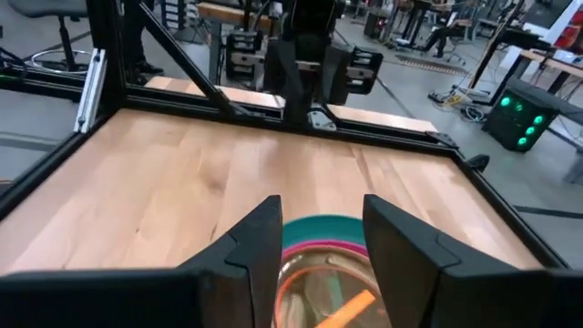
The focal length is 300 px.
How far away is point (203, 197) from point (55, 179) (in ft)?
0.64

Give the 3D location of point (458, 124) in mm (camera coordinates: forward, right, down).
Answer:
(3333, 1881, -454)

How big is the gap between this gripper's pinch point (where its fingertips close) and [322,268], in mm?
233

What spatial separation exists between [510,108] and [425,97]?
3.375 feet

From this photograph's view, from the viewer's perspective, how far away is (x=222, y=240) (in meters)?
0.07

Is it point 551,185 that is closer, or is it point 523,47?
point 551,185

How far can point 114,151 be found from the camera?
0.47 meters

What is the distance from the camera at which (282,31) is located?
1.134 ft

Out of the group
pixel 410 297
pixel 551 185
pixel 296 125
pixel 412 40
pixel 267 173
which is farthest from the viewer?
pixel 412 40

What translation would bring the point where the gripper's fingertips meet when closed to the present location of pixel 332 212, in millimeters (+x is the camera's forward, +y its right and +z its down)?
(335, 50, 54)

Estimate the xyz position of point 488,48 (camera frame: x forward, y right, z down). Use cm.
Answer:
(352.4, 235.9, -139.0)

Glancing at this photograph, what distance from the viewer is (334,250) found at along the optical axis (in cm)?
33.6

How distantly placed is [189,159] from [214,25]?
1548 mm

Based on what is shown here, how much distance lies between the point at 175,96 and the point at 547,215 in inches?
105.37

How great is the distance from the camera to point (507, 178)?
251.0 cm

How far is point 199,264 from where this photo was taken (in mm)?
61

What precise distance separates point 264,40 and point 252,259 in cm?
33.2

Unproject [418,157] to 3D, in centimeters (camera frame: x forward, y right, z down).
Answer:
(64.1, 27.3, -1.6)

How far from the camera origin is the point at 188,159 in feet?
1.58

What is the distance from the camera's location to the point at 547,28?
304.4 cm

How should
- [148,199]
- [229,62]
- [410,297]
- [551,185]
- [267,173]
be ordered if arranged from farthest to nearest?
[551,185], [267,173], [148,199], [229,62], [410,297]

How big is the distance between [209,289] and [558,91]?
4548mm

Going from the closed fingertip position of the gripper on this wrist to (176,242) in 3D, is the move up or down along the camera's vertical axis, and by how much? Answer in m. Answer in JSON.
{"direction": "down", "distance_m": 0.074}

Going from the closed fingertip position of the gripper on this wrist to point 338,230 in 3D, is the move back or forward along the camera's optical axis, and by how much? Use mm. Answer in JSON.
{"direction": "forward", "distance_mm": 252}

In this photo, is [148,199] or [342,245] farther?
[148,199]

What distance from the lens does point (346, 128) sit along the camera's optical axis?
66.3 cm

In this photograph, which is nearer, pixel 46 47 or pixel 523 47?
pixel 46 47
